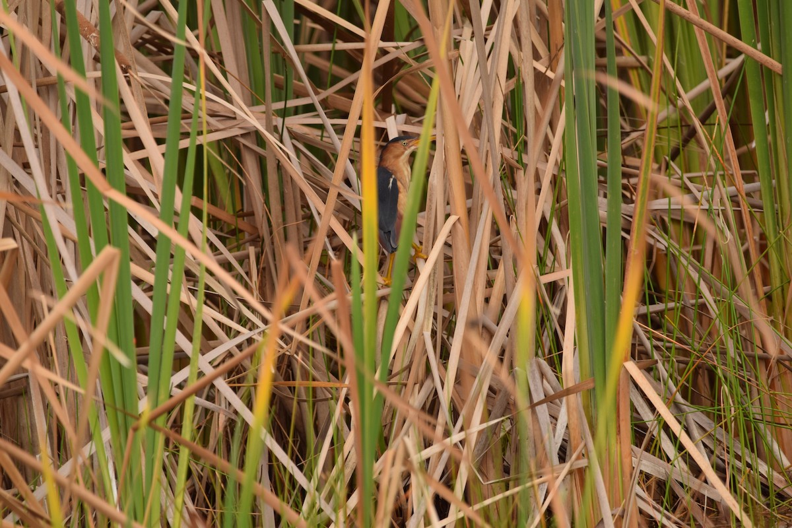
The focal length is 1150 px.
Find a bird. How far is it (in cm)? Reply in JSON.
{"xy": [395, 194], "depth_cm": 173.1}
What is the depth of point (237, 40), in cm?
133.1
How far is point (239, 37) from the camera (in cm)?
133.1
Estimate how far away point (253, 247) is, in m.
1.331
